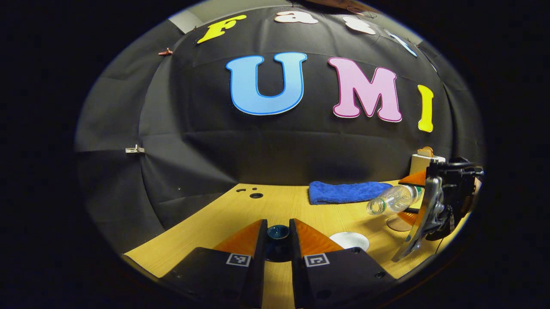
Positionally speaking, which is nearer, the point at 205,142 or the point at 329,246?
the point at 329,246

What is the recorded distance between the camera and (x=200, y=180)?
59.2 cm

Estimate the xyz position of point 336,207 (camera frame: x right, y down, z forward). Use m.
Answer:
(0.202, 0.190, 0.385)

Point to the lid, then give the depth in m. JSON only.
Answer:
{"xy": [278, 232], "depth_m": 0.119}

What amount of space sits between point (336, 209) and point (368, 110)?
1.385 feet

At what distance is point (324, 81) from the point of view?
1.351ft

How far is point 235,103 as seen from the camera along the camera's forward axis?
464mm

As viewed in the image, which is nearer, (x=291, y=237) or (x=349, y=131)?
(x=291, y=237)

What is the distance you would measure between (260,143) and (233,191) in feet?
0.903

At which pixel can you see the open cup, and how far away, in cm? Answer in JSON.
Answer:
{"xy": [349, 240], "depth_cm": 19.5}

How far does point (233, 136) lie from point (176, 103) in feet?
1.192

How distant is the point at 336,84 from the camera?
1.334ft

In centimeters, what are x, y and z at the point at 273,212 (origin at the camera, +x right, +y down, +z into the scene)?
(-0.6, 19.8, 38.9)

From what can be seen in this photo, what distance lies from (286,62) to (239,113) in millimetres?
299

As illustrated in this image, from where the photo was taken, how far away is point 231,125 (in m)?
0.513

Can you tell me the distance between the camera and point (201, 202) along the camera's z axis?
56.6cm

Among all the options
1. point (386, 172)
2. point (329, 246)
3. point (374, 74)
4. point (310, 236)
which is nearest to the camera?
point (329, 246)

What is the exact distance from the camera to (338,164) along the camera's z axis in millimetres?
506

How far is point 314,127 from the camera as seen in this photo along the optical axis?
1.551 ft
